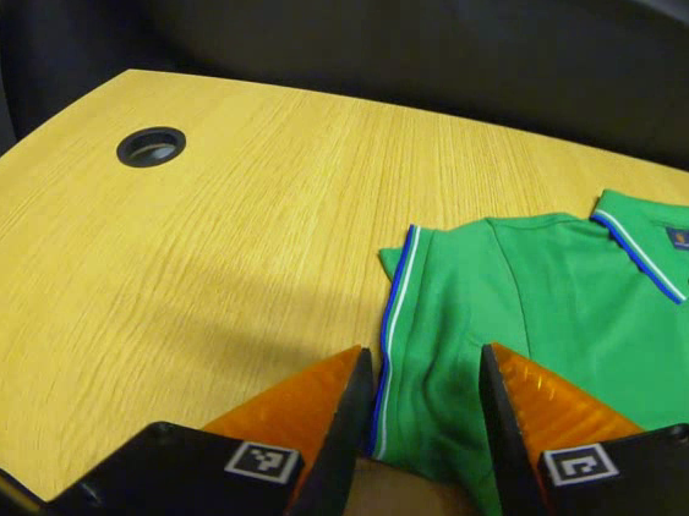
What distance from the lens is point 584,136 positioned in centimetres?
33.9

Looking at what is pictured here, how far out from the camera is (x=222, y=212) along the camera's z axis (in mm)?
218

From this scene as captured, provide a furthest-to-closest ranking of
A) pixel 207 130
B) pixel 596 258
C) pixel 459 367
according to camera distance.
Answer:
1. pixel 207 130
2. pixel 596 258
3. pixel 459 367

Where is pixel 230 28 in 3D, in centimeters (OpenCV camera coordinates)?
(-13.1, -24.9, 32.1)

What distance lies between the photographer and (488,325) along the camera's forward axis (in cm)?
16.9

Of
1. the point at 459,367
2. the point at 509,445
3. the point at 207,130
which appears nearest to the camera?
the point at 509,445

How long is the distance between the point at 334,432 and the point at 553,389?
0.222ft

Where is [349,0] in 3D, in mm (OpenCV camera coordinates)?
(-10, -256, 280)

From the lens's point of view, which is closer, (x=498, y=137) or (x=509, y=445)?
(x=509, y=445)

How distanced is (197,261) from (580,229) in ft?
0.761

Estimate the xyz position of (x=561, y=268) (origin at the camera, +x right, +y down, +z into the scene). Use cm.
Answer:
(12.2, 1.0, 19.9)

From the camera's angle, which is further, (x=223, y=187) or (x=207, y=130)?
(x=207, y=130)

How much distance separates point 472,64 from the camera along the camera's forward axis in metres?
0.306

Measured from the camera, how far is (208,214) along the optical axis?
0.707 feet

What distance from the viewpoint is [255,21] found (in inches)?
12.23

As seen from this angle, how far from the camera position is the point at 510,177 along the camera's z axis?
273 millimetres

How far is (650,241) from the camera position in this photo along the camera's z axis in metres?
0.213

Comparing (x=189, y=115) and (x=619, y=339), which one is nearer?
(x=619, y=339)

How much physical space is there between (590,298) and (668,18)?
32.2 centimetres

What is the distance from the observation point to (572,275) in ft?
0.643

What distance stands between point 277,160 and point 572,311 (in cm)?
21.4

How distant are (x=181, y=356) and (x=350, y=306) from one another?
0.270ft

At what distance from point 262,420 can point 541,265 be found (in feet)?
0.563
